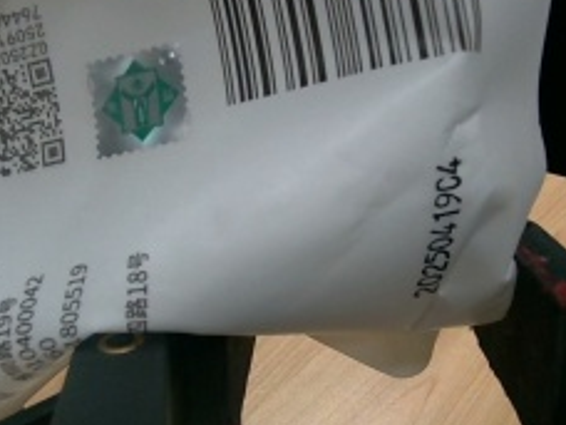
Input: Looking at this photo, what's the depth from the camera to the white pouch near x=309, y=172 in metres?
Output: 0.065 metres
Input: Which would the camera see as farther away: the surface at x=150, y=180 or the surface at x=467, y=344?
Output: the surface at x=467, y=344
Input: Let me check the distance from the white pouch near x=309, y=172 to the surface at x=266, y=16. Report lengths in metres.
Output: 0.020 metres
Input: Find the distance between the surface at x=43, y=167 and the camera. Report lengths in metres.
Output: 0.078 metres
